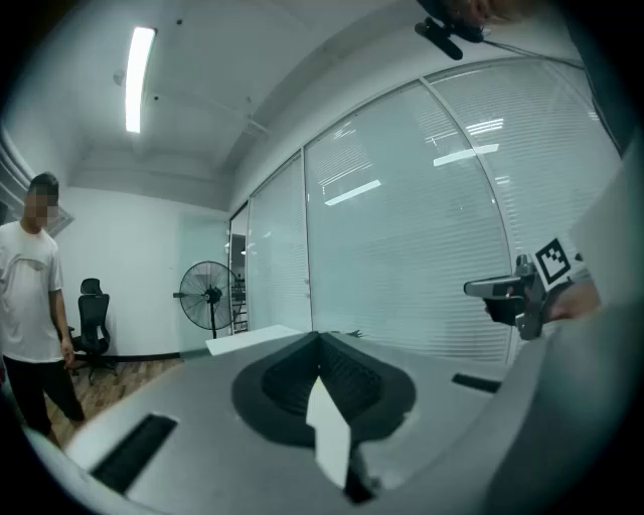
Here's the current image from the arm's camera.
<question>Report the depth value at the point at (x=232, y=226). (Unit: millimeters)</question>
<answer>2607 millimeters.</answer>
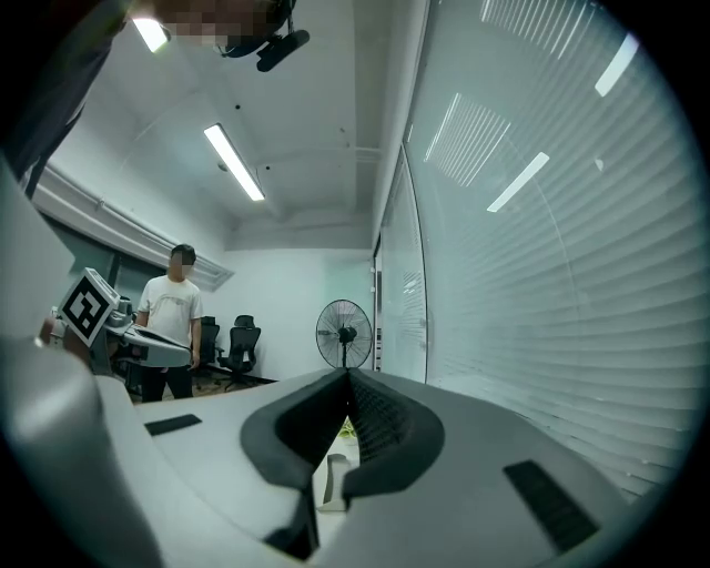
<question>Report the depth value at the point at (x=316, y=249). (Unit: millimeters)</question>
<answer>3050 millimeters.</answer>
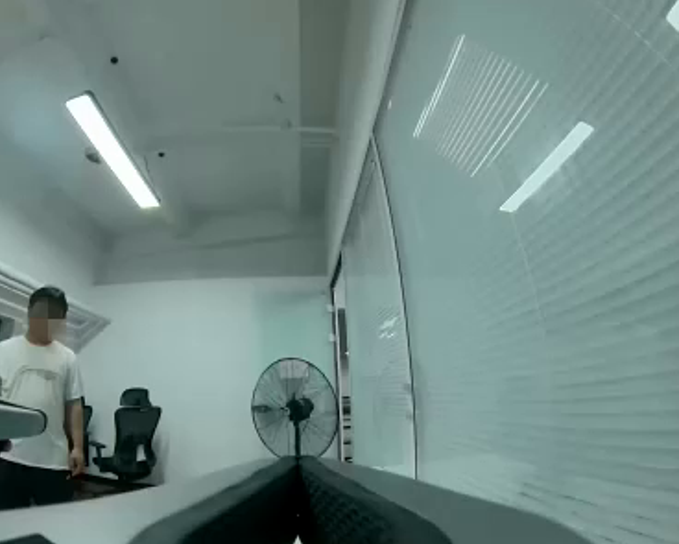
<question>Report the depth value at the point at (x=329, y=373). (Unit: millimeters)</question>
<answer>2860 millimeters.</answer>
